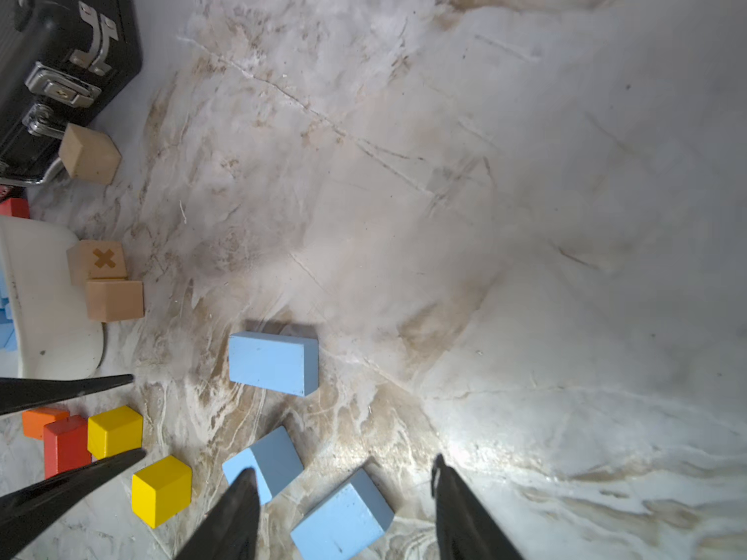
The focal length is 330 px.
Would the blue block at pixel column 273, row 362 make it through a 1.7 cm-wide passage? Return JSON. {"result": false}
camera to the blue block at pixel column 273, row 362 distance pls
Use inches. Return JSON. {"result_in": 7.7}
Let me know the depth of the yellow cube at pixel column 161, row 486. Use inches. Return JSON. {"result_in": 9.6}
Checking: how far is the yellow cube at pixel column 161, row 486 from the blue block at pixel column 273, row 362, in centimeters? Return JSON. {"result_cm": 14.0}
